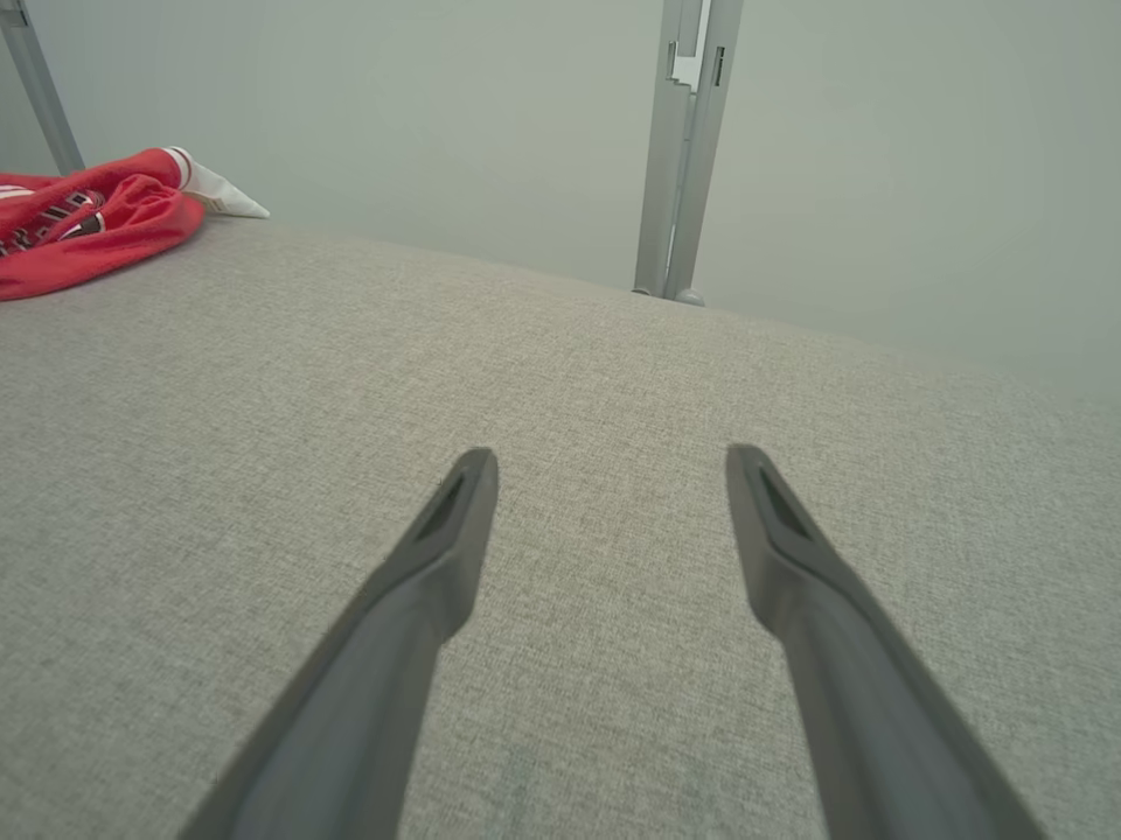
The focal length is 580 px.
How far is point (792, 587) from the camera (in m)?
0.081
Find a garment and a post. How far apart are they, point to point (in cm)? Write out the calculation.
Garment: pixel (19, 226), depth ≈ 32.0 cm
Post: pixel (684, 141), depth ≈ 57.6 cm
Offset across the image ≈ 46.0 cm
Depth offset = 57.6 − 32.0 = 25.6 cm
Total distance = √(offset across the image² + depth offset²) = √(46.0² + 25.6²) = 52.6 cm
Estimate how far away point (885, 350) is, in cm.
35.5
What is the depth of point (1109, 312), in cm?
53.5
